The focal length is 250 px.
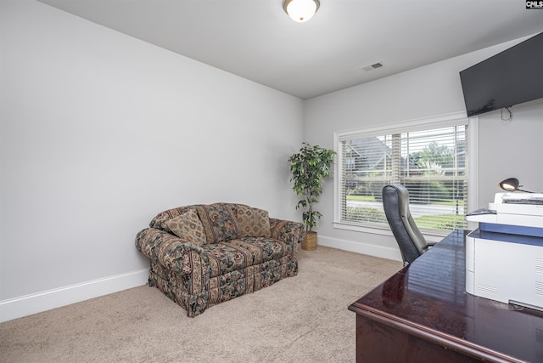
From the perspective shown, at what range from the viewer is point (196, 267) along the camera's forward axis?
7.14 ft

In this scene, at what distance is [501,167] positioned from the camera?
2.95 metres

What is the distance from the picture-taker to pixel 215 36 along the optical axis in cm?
285

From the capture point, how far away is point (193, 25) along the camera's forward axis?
2652mm

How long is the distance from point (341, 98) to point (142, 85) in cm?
312

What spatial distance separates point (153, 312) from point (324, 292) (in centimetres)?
165

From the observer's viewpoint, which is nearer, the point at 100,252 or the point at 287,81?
the point at 100,252

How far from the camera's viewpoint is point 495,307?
33.0 inches

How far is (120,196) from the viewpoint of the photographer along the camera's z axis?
277 centimetres

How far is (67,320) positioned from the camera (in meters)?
2.13

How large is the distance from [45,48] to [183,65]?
1.37 meters

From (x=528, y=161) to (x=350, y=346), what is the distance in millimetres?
2812

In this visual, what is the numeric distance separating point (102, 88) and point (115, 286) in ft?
6.84

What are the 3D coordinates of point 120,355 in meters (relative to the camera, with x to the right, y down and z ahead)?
(-1.01, 1.17, 1.71)

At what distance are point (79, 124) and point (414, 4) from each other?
3353 millimetres

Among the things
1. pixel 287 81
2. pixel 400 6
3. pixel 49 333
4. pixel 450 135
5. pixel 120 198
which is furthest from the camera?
pixel 287 81

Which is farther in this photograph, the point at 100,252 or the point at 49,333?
the point at 100,252

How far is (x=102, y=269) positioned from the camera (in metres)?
2.64

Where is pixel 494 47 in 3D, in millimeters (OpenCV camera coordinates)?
(2612, -1572, 2984)

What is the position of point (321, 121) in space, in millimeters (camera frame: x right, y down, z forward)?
(926, -1124, 4746)

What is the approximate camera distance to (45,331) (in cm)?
199

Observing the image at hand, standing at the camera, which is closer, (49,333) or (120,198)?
(49,333)

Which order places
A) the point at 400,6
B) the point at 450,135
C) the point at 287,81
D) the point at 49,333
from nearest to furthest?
the point at 49,333 → the point at 400,6 → the point at 450,135 → the point at 287,81
